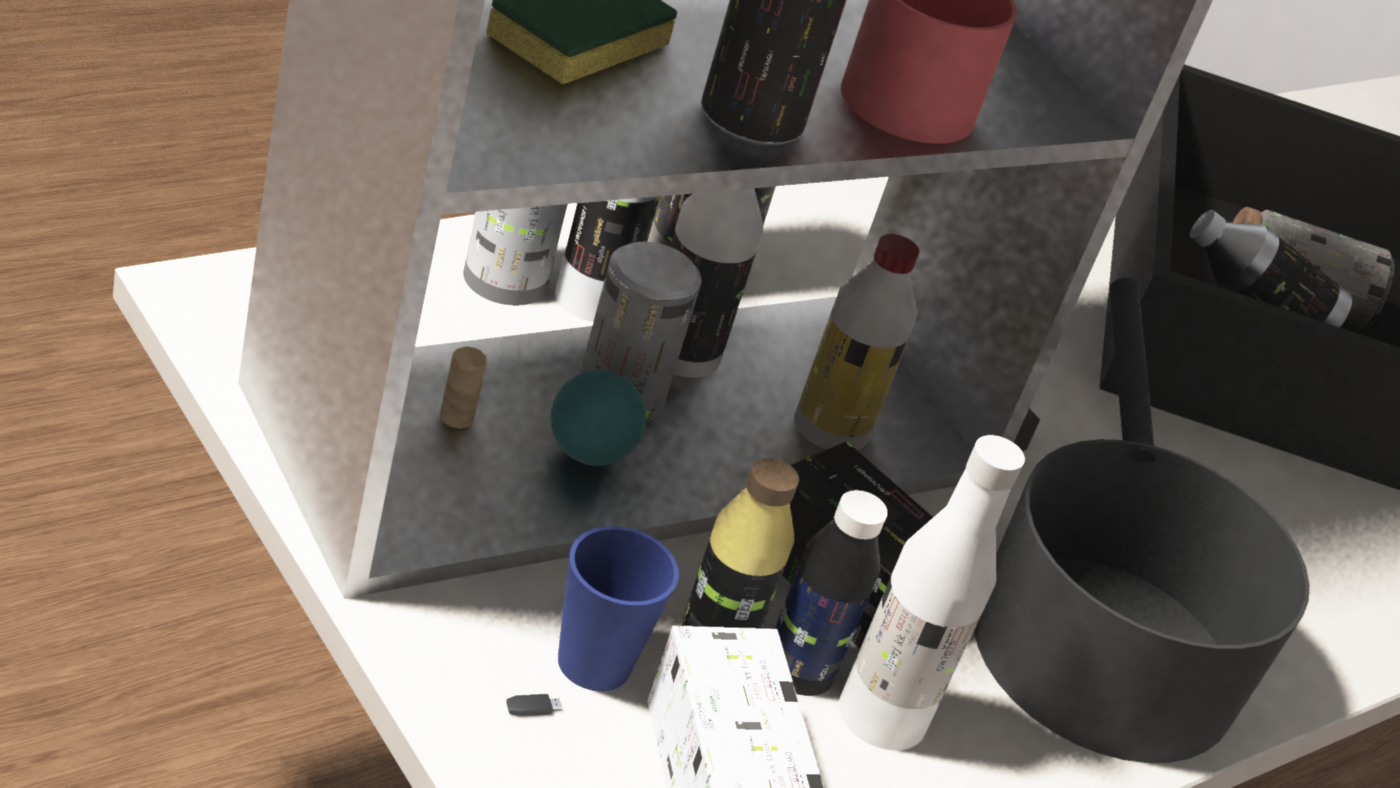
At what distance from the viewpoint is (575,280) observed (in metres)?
1.545

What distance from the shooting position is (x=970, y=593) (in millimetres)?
1202

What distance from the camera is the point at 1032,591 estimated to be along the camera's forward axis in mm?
1310

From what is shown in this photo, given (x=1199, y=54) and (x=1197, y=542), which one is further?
(x=1199, y=54)

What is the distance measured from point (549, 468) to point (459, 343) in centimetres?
14.2

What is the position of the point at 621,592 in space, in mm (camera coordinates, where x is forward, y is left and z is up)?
(1274, 50, -127)

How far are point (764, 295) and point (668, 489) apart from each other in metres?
0.294

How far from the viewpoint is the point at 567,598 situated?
48.43 inches

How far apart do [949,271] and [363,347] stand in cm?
52.5

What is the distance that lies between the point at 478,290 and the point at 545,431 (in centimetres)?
17.8

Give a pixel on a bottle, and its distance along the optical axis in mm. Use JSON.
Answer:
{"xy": [831, 592], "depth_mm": 1246}

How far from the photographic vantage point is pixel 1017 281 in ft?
4.795

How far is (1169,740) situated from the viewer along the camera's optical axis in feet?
4.333

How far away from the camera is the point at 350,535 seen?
124.3 centimetres

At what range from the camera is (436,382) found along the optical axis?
4.709ft

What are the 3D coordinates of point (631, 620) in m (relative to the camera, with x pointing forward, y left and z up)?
(1.212, 0.042, -0.137)

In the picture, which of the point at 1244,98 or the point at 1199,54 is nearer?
the point at 1244,98

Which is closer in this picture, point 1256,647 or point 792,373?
point 1256,647

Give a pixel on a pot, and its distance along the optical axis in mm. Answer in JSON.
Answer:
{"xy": [1148, 570], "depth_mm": 1470}
